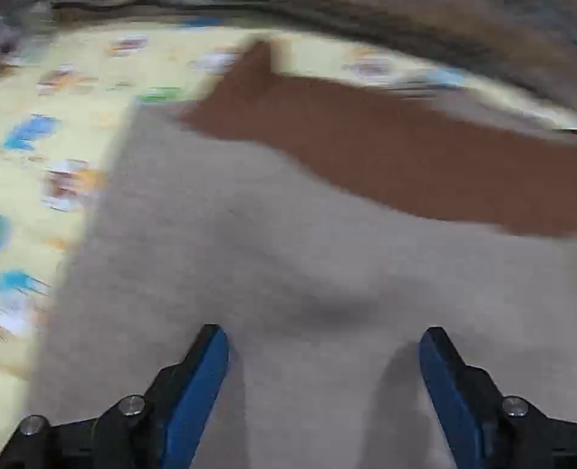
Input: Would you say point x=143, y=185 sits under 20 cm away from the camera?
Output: yep
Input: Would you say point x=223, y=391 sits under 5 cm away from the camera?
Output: nope
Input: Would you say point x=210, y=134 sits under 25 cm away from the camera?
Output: yep
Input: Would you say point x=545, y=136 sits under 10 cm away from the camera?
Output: nope
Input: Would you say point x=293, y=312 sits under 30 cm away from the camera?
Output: yep
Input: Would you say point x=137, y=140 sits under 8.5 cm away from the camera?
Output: nope
